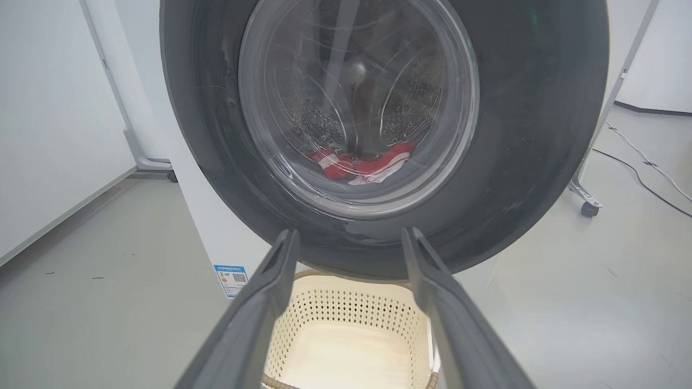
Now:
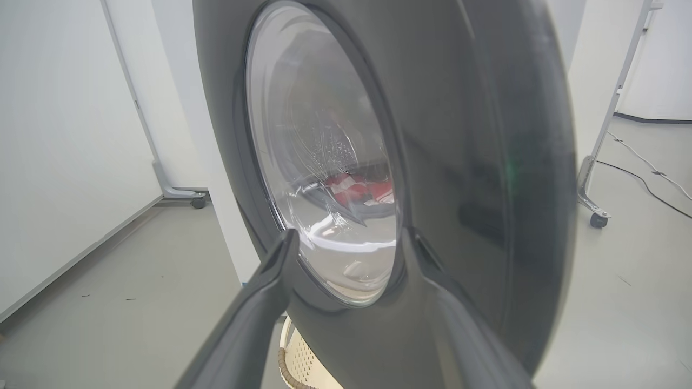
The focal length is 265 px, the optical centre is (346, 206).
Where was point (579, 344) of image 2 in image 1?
[562, 333]
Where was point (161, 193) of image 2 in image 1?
[135, 164]
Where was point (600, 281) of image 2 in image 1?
[586, 271]
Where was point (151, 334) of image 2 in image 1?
[118, 316]
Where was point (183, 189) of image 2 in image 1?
[157, 160]
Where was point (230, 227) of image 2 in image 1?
[202, 205]
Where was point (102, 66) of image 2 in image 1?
[65, 19]
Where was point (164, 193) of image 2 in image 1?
[138, 164]
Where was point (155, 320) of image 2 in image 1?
[123, 301]
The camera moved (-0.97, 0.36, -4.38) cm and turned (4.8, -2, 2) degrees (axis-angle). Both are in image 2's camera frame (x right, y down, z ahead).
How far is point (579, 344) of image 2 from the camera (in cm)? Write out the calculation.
Match in image 1: (562, 333)
Lens distortion: too large to triangulate
Depth by eye ≈ 61.1 cm
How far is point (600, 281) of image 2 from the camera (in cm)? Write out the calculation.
Match in image 1: (586, 271)
Lens distortion: too large to triangulate
Depth by eye ≈ 80.5 cm
